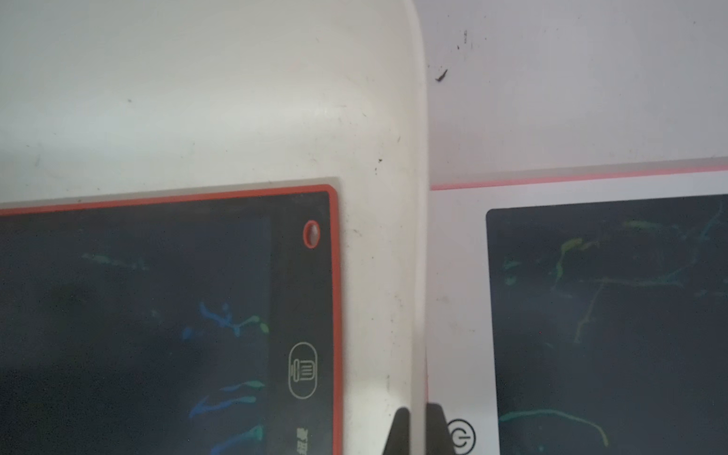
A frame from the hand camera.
more distant of the surface at x=592, y=8 / the surface at x=149, y=419: surface at x=592, y=8
true distance the surface at x=273, y=119 to the surface at x=96, y=425 (inches): 5.3
d(the surface at x=592, y=8, the surface at x=112, y=377) (inches): 10.5
the surface at x=273, y=119 depth (from camera) (inches): 5.3
camera range to the surface at x=278, y=248 (inches): 5.1
range to the surface at x=473, y=225 (inches): 5.3
